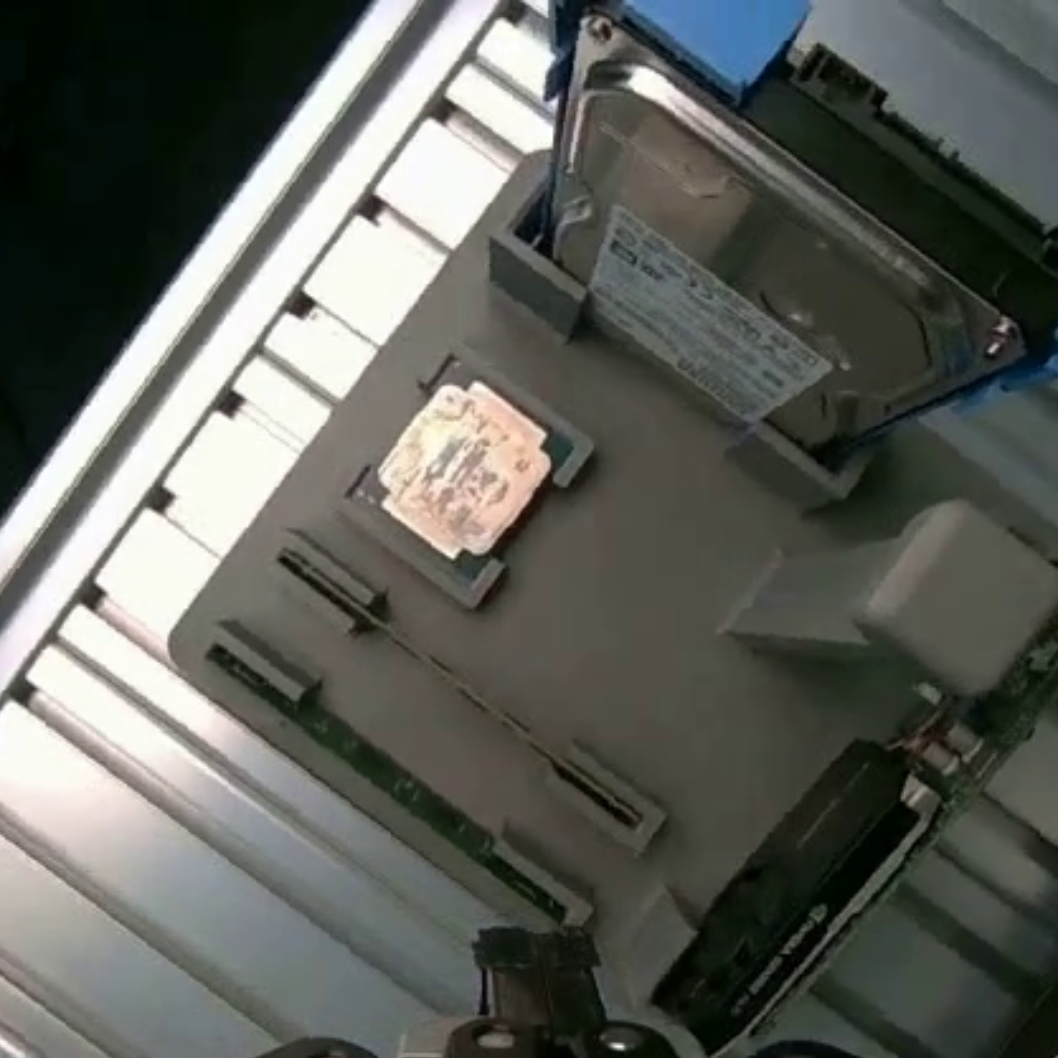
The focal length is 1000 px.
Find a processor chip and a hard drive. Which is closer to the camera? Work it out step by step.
Processor chip: pixel (468, 463), depth ≈ 30.8 cm
Hard drive: pixel (785, 247), depth ≈ 19.1 cm
Comparison: 19.1 < 30.8
Closer to the camera: hard drive
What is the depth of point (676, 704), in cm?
32.1
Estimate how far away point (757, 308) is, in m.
0.222
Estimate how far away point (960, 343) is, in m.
0.184
